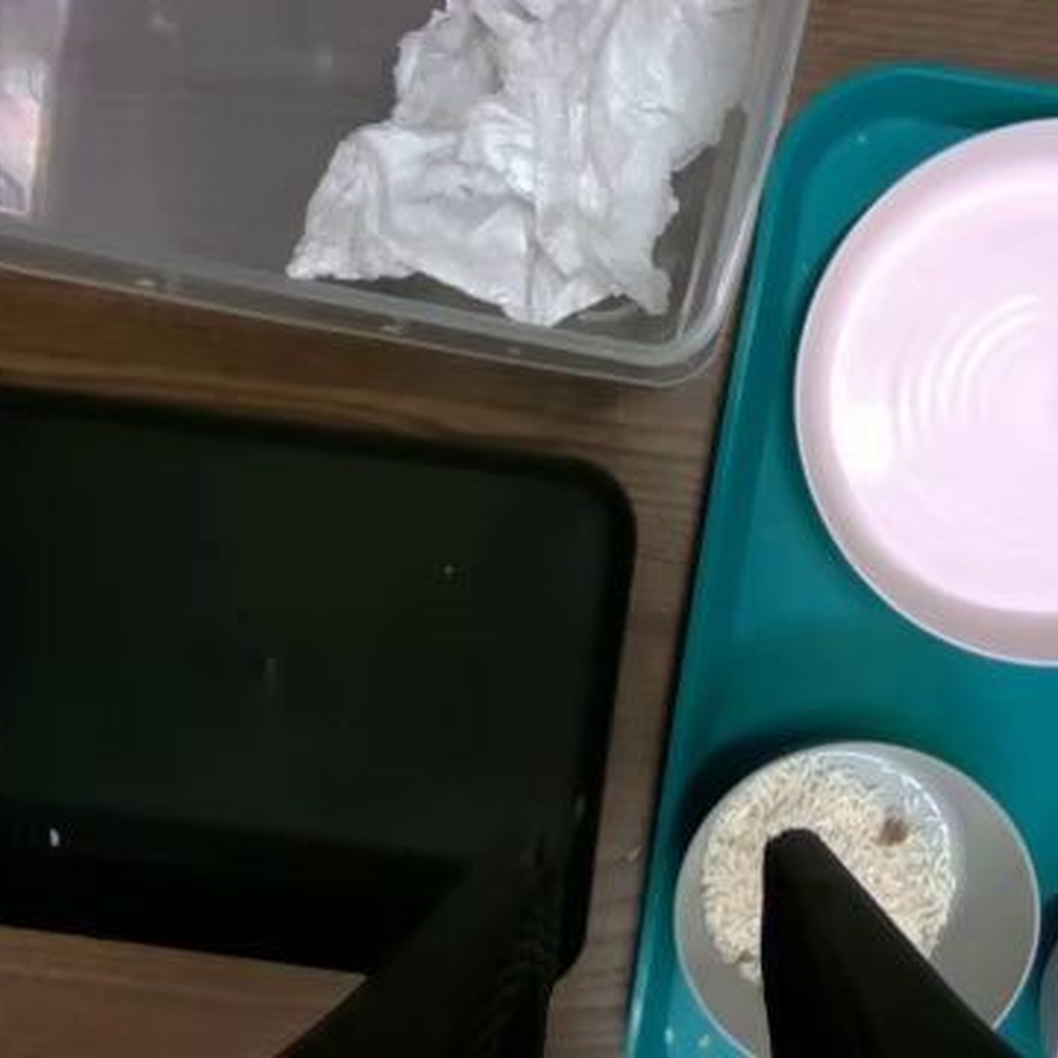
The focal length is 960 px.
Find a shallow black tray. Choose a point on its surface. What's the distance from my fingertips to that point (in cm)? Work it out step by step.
Where the fingertips would meet: pixel (654, 870), depth: about 9.5 cm
Shallow black tray: pixel (221, 650), depth: about 35.5 cm
Ahead = object depth - fingertip depth = 35.5 - 9.5 = 26.0 cm
Right of the fingertips: about -16.4 cm
Down from the fingertips: about 1.1 cm
Total distance = sqrt(ahead^2 + right^2 + down^2) = sqrt(26.0^2 + (-16.4)^2 + 1.1^2) = 30.8 cm
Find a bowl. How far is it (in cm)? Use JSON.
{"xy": [985, 950], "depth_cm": 33.1}
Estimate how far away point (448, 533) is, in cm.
35.1
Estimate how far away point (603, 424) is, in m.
0.35
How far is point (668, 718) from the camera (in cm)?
35.8
